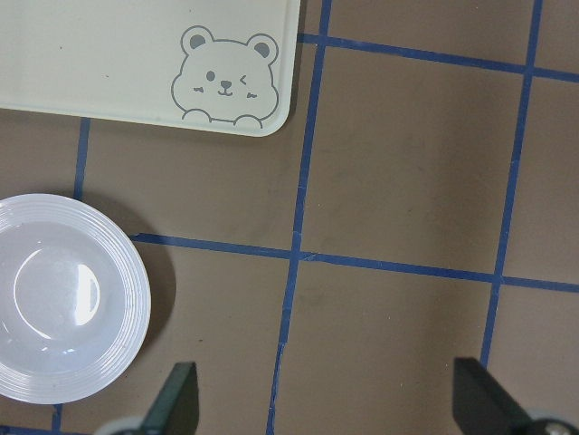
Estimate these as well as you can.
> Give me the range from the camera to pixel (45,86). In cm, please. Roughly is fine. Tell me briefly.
45 centimeters or so.
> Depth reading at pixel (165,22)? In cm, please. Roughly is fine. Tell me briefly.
Roughly 45 centimeters.
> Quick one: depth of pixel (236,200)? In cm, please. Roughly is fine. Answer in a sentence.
I'd estimate 47 centimeters.
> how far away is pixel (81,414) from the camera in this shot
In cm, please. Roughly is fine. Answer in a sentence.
Pixel (81,414) sits about 48 centimeters away.
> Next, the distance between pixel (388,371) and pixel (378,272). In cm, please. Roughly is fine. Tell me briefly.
Close to 12 centimeters.
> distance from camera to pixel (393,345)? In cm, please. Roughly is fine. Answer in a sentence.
It's 49 centimeters away.
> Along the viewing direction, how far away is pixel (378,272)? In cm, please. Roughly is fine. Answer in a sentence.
The depth is 48 centimeters.
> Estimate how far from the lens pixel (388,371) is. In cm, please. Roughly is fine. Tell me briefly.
Looks like 49 centimeters.
